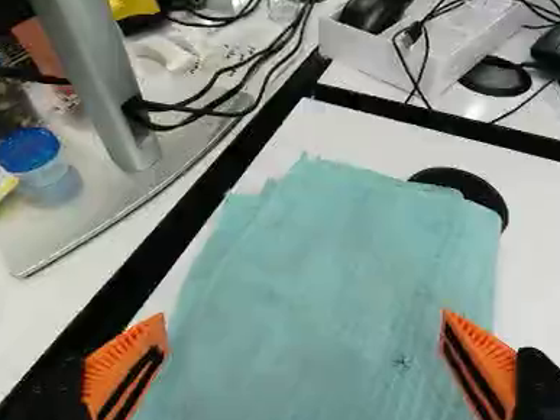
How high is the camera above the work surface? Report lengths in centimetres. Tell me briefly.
The camera is at 22.3 cm.
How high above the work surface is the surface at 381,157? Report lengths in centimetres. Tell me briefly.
Its height is 0.0 cm.
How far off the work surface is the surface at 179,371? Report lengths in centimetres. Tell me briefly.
Its height is 1.5 cm.
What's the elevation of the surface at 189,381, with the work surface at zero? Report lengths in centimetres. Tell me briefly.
It's 1.6 cm up.
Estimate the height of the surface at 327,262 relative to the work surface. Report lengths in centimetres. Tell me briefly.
It's 2.0 cm up.
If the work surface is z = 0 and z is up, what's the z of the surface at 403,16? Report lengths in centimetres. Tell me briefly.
Its height is 4.3 cm.
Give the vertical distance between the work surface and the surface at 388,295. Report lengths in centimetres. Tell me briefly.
Its height is 1.9 cm.
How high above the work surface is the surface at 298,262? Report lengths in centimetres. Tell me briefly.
It's 2.1 cm up.
